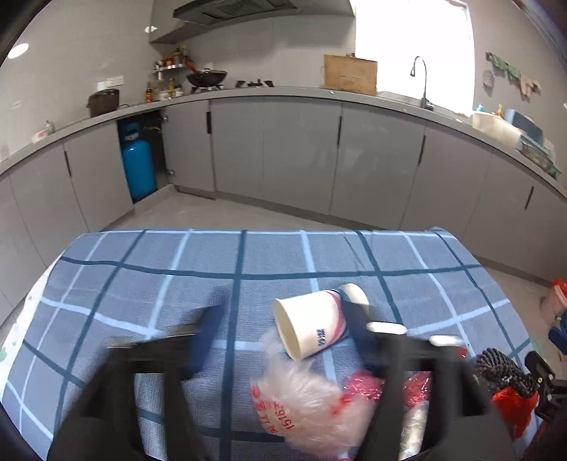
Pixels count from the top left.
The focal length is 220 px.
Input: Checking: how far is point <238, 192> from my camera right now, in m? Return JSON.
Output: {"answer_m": 1.446}
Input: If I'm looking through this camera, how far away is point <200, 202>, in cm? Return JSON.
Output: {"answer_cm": 155.1}
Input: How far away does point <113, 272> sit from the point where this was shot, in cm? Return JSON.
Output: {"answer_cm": 28.0}
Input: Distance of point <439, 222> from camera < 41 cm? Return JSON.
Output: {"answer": false}
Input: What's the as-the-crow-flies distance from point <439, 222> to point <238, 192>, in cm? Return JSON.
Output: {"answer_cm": 127.8}
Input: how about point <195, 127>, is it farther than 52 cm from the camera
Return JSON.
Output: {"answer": true}
